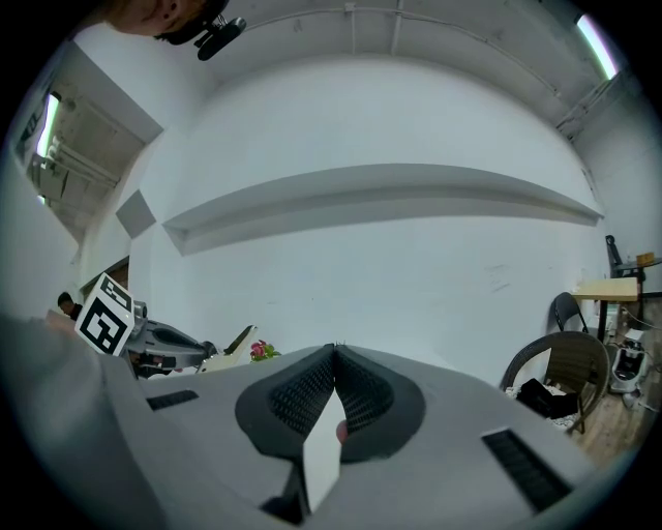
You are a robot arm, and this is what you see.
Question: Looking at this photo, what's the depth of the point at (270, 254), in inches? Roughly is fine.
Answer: 25 inches

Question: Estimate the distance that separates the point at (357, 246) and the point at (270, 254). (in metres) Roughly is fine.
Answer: 0.37 metres

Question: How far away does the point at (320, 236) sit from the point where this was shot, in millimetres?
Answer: 634 millimetres

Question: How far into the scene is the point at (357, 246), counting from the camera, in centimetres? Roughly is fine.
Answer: 62 centimetres

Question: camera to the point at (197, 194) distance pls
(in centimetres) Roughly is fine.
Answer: 56 centimetres

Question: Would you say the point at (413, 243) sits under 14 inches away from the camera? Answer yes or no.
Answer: no

